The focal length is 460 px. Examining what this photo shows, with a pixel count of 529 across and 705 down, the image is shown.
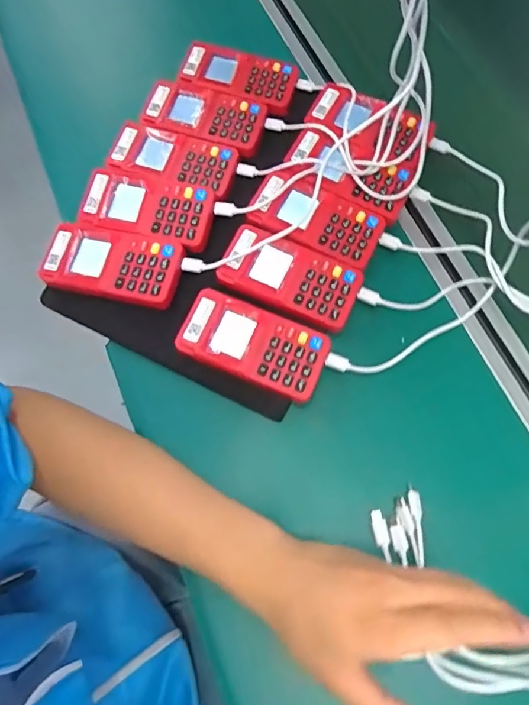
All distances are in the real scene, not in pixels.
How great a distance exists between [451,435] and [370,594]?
20.8 centimetres

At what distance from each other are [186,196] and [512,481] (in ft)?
1.293

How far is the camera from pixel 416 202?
44.2 cm

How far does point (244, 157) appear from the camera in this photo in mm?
450

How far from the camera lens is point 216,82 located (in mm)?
469

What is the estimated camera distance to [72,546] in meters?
0.447

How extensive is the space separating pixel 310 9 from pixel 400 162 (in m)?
0.577

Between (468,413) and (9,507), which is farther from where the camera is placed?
(468,413)

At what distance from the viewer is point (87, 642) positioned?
0.385m

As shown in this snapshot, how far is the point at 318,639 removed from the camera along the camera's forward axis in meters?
0.270

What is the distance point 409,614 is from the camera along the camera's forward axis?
0.851 ft

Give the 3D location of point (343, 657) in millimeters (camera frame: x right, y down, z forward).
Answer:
(46, 179, 269)

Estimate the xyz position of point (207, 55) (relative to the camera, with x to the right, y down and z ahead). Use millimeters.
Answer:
(-59, -311, 479)

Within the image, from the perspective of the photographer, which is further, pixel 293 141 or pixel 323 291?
pixel 293 141

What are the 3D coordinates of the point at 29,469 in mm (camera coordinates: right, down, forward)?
(-156, 77, 304)

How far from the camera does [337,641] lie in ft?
0.872

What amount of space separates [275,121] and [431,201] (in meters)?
0.174

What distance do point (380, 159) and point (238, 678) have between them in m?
0.573

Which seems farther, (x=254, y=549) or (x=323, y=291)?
(x=323, y=291)

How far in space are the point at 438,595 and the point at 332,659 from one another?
73mm

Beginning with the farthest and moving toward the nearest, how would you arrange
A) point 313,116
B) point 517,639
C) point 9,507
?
point 313,116 → point 9,507 → point 517,639

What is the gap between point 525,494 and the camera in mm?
416

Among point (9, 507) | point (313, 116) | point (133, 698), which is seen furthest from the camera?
point (313, 116)
